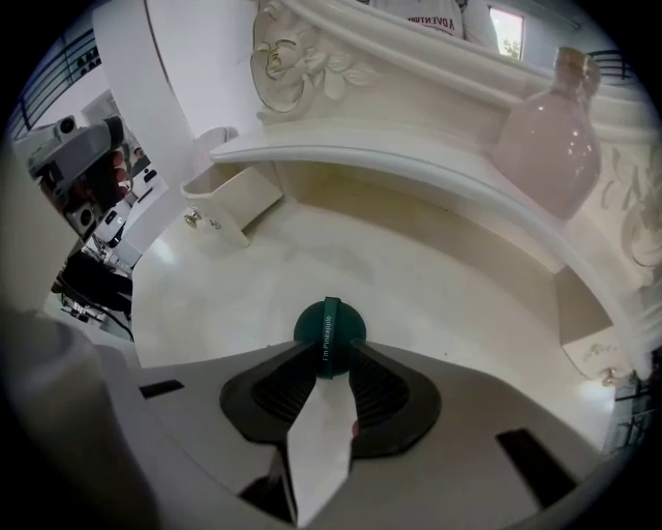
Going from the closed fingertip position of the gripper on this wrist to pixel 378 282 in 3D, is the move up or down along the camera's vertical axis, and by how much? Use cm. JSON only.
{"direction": "up", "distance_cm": 3.6}

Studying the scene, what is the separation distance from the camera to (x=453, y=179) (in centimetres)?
6.7

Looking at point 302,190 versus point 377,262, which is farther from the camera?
point 302,190

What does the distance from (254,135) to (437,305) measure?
0.326 metres

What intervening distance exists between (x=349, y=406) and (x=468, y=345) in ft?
0.339

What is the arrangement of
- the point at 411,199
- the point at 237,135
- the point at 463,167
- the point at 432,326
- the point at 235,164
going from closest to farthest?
1. the point at 463,167
2. the point at 432,326
3. the point at 411,199
4. the point at 235,164
5. the point at 237,135

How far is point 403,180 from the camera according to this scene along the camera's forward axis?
7.52 inches

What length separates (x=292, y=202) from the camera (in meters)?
0.213

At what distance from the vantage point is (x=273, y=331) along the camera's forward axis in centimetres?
12.1

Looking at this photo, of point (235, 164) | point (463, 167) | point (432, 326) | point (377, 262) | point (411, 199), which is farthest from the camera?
point (235, 164)

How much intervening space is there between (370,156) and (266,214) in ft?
0.566

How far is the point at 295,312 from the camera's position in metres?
0.129

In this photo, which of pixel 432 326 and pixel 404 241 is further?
pixel 404 241

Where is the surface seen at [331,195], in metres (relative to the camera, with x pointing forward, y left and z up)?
(0.215, 0.001, 0.099)

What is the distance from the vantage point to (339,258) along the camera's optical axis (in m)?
0.154

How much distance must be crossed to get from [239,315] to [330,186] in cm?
21.2

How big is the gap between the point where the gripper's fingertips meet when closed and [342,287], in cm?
4.6

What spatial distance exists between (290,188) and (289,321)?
16.6 cm

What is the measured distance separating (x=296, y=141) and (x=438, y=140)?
12.9 cm

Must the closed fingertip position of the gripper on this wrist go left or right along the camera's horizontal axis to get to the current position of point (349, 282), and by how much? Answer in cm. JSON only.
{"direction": "right", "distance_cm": 2.2}

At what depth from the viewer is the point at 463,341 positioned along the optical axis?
96 millimetres

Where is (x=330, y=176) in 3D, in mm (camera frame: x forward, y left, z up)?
(236, 3, 142)

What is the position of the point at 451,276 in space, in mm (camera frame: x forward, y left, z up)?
(127, -113, -13)

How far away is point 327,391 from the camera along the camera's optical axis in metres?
0.093

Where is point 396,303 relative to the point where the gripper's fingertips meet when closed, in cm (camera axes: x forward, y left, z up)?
(1.5, -6.0, 1.9)

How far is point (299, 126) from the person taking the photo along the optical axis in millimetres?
164

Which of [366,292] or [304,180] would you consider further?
[304,180]
